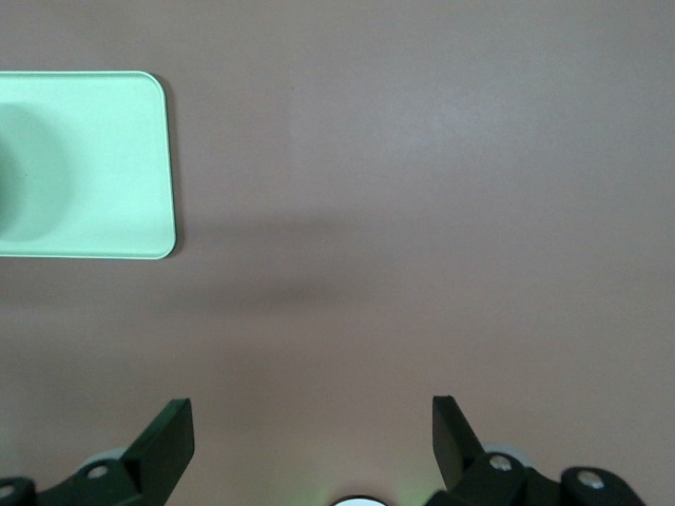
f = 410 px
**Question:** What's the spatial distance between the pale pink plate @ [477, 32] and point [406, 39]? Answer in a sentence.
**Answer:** I'd need a view that shows the pale pink plate, and this one doesn't.

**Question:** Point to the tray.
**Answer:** [84, 157]

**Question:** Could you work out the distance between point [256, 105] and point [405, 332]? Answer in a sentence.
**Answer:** I'd say 394 mm.

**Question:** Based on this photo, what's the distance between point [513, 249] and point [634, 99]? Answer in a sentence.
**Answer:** I get 245 mm.

